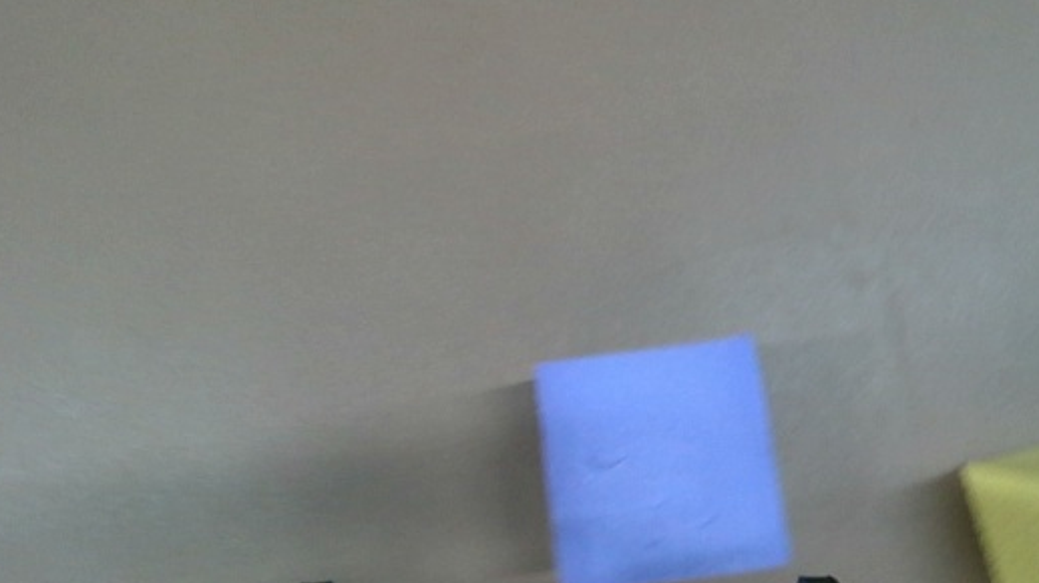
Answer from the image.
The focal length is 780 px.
What is the distance between the camera and the purple block at pixel (658, 437) in mm? Just the number.
Answer: 201
How wide do my fingers need to spread to hold the purple block at pixel (658, 437) in mm? Just the number.
Answer: 58
